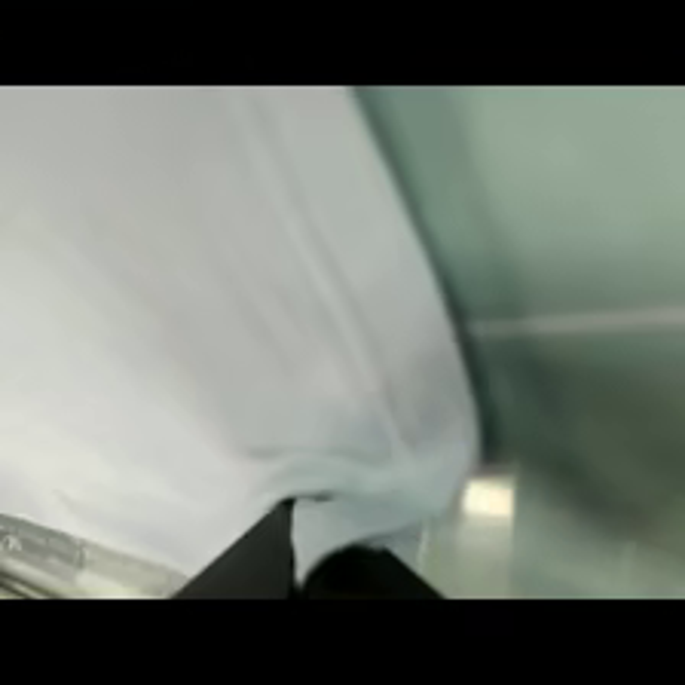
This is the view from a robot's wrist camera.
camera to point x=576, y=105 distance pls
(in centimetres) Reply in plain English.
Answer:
The z-distance from the camera to point x=576, y=105 is 9.2 cm.
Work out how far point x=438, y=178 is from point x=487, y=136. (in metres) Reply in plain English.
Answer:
The straight-line distance between point x=438, y=178 and point x=487, y=136 is 0.011 m.
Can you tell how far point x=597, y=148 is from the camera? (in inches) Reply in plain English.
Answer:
Point x=597, y=148 sits 3.7 in from the camera.
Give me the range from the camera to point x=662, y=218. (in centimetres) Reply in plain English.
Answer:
The range from the camera to point x=662, y=218 is 9.6 cm.
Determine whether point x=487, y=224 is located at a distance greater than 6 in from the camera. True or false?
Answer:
False
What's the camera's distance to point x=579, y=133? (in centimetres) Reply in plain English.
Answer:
The camera sees point x=579, y=133 at a depth of 9.4 cm.
